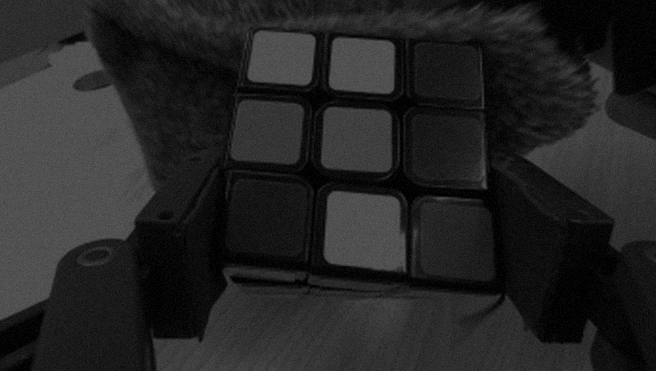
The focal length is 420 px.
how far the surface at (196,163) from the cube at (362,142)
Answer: About 3.8 cm, straight-line.
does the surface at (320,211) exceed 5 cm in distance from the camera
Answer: yes
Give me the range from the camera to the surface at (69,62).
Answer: I'd say 43.9 cm.
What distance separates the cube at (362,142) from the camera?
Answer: About 9.4 cm.
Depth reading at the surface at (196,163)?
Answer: The depth is 9.2 cm.
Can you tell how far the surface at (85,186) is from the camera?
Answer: The camera is 27.1 cm from the surface at (85,186).
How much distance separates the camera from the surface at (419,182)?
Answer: That's 9.1 cm.
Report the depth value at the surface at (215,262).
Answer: The surface at (215,262) sits about 8.7 cm away.
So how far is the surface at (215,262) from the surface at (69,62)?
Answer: I'd say 46.5 cm.
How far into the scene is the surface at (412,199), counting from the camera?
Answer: 9.3 cm or so.
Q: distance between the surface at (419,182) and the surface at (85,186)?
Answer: Best guess: 25.7 cm.
